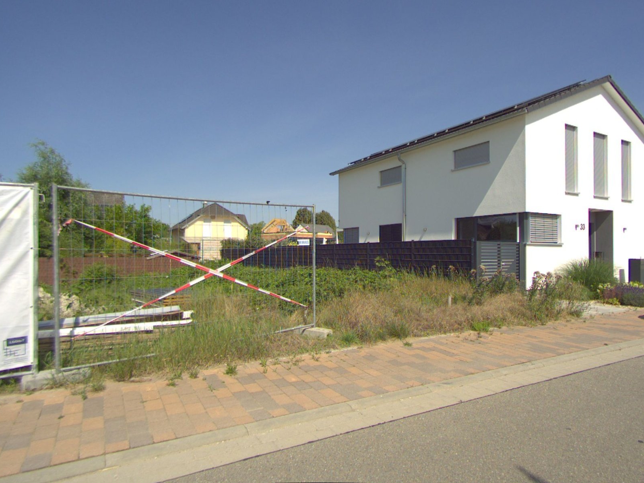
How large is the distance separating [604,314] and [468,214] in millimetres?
6398

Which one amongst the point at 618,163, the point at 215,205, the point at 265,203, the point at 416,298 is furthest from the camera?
the point at 215,205

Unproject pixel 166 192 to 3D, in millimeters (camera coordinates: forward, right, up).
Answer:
(4691, -1842, 551)

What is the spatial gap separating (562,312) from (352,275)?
4.69 metres

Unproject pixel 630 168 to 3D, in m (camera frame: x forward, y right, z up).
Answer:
(16.14, 12.53, 2.86)

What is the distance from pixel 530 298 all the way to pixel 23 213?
851 centimetres

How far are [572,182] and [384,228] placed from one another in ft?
24.8

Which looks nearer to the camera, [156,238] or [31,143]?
[31,143]

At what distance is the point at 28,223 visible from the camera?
391cm

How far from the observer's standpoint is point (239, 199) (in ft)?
17.5

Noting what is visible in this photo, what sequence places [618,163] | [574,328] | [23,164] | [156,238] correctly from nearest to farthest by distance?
[574,328] → [618,163] → [23,164] → [156,238]

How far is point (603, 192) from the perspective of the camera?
15.1m

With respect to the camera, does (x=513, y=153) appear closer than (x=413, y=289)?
No

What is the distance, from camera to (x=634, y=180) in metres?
16.2

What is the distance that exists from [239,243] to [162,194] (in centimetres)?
2896

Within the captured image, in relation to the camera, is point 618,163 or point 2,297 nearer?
point 2,297

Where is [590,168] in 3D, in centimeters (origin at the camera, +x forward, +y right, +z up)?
(1470, 993, 260)

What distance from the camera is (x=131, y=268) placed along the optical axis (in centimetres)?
2966

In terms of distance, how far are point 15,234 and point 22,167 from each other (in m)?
34.0

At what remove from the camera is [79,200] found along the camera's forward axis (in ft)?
102

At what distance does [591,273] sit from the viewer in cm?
1205

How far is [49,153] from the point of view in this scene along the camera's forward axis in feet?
101

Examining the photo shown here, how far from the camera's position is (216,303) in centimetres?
602
